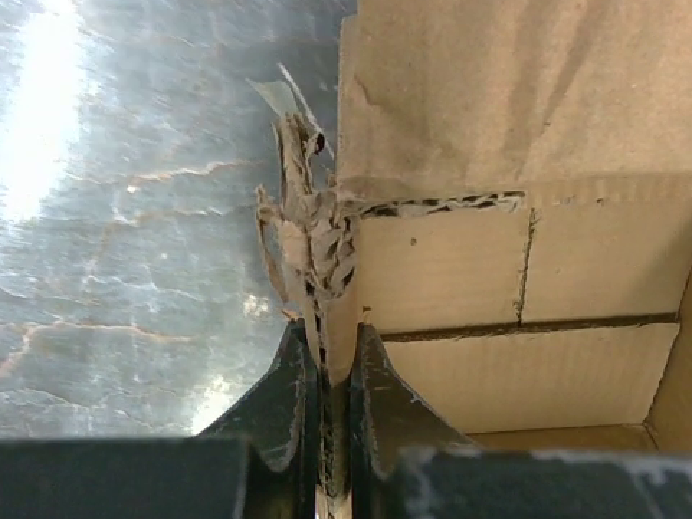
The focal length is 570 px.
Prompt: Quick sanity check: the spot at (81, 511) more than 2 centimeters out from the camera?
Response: yes

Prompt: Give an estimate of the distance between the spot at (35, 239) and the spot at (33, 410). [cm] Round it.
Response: 11

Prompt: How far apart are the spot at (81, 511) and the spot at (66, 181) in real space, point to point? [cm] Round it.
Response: 25

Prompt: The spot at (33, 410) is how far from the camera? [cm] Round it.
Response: 30

